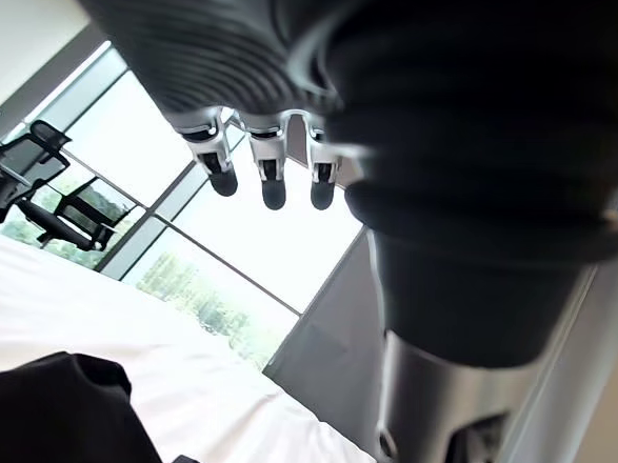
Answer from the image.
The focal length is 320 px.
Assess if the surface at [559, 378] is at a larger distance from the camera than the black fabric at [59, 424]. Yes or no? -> Yes
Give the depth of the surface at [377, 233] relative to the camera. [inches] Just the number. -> 2.4
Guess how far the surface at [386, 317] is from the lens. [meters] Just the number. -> 0.066
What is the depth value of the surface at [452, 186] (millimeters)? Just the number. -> 49
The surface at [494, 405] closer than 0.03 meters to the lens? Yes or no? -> No
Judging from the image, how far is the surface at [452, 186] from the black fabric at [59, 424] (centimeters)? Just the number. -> 9.4
